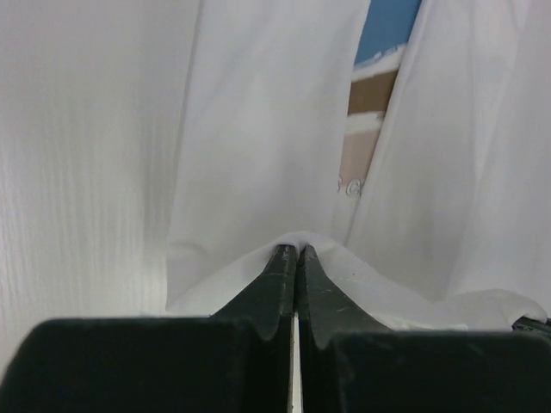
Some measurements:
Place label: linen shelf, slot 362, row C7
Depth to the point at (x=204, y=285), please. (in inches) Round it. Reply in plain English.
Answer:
That's 10 in.
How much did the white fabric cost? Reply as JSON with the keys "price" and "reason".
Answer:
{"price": null, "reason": "The price can't be told from the photo."}
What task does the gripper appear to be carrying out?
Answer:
It seems to be gripping and handling a piece of white fabric.
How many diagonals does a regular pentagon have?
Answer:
A regular pentagon has five diagonals.
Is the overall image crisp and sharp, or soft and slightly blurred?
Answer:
Soft and slightly blurred
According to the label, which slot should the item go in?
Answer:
Slot 362
